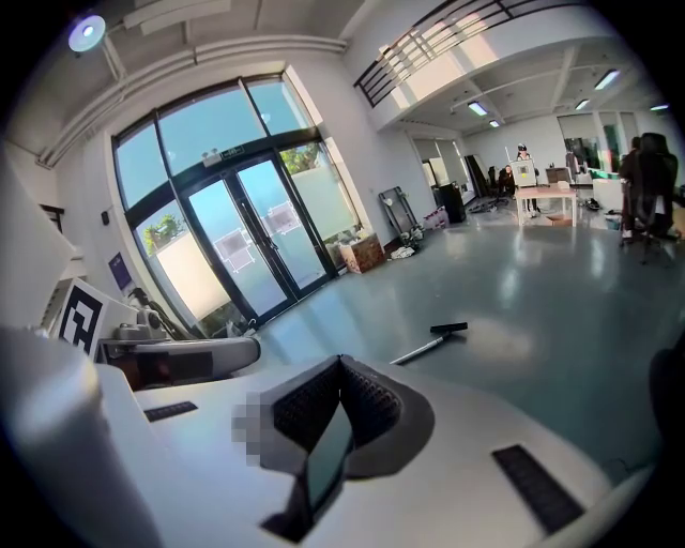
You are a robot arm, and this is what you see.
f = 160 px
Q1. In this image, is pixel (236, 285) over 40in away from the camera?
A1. Yep

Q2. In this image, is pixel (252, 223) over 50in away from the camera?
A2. Yep

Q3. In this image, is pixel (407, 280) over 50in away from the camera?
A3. Yep

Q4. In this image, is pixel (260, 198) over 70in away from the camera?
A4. Yep

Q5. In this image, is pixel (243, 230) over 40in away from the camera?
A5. Yep

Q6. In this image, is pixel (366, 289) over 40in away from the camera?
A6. Yep

